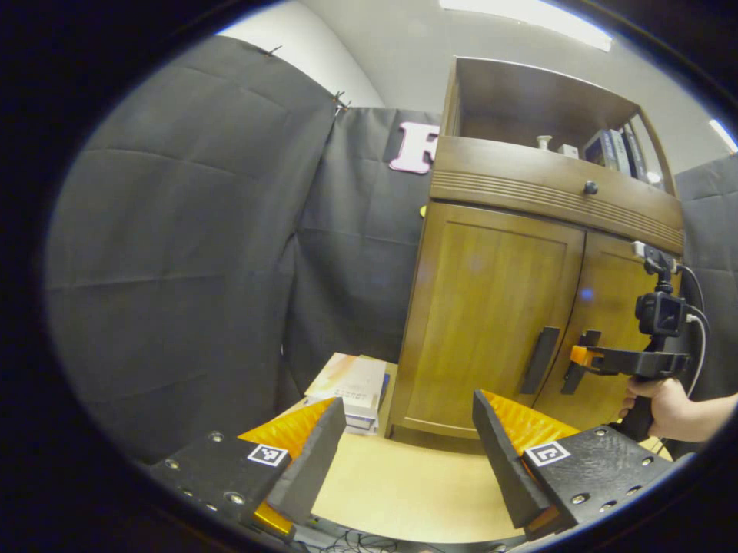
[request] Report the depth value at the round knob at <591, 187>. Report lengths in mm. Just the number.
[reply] 269
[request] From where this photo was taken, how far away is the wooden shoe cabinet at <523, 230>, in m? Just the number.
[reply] 0.344
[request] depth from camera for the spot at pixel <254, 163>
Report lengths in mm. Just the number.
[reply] 668
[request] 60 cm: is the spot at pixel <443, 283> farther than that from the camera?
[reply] no
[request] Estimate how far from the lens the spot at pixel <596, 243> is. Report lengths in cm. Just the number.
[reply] 29.3
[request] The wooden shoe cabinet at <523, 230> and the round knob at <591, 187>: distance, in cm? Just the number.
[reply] 17.5
